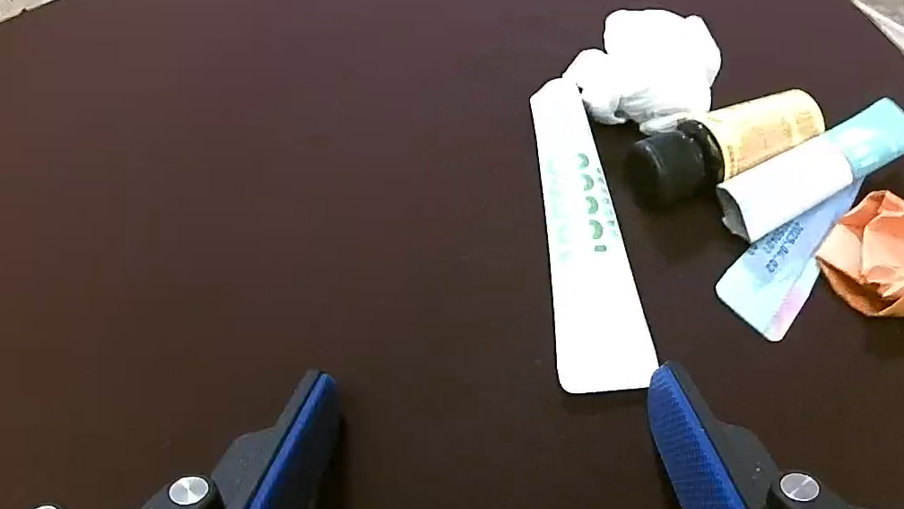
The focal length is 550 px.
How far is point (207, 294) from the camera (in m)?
0.137
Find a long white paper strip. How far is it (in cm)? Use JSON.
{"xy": [589, 248], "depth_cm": 14.4}
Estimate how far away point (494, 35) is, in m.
0.211
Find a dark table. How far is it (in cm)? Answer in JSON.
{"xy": [215, 221], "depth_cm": 15.2}
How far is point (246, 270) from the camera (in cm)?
14.2
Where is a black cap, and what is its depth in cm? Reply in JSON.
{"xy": [668, 168], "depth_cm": 14.3}
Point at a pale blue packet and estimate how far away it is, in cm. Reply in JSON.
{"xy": [776, 279], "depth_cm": 13.8}
